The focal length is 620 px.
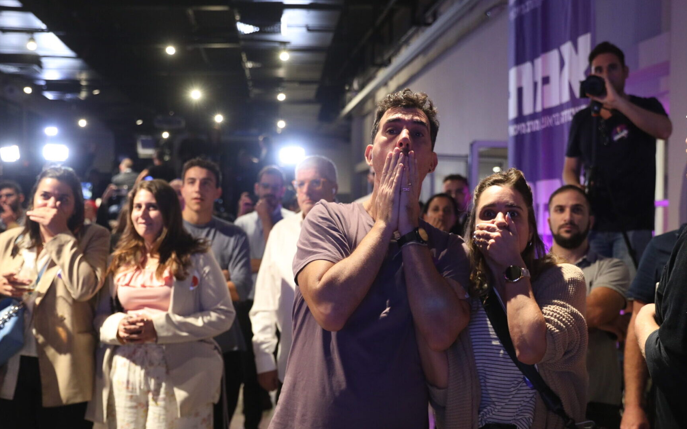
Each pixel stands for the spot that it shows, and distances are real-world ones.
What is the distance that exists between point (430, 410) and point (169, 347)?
1225 millimetres

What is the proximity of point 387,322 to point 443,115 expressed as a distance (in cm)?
829

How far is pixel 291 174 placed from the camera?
1652 centimetres

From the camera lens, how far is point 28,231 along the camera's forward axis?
302 centimetres

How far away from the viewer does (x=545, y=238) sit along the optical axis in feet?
11.3

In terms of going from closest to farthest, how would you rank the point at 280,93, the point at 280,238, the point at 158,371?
the point at 158,371 → the point at 280,238 → the point at 280,93

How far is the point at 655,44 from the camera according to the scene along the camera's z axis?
12.7 feet

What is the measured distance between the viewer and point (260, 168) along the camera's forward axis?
7961 millimetres

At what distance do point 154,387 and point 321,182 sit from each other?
1270mm

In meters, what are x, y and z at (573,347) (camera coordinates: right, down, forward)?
(0.65, 0.37, 1.71)

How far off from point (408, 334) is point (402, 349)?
0.04 metres

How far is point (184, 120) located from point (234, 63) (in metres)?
5.73

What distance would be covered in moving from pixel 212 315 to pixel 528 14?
257cm

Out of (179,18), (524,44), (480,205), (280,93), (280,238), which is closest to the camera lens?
(480,205)

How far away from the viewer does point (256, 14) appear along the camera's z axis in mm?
9355

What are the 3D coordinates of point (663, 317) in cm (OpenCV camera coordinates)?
(77, 25, 146)

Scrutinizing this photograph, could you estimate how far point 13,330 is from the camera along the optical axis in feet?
8.93

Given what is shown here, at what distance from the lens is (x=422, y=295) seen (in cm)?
148

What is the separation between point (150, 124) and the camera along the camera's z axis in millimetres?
18115

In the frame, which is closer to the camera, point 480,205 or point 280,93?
point 480,205

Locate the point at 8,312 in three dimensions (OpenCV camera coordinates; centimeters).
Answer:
(-148, 43, 278)

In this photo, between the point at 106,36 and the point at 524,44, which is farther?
the point at 106,36

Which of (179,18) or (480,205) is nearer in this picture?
(480,205)
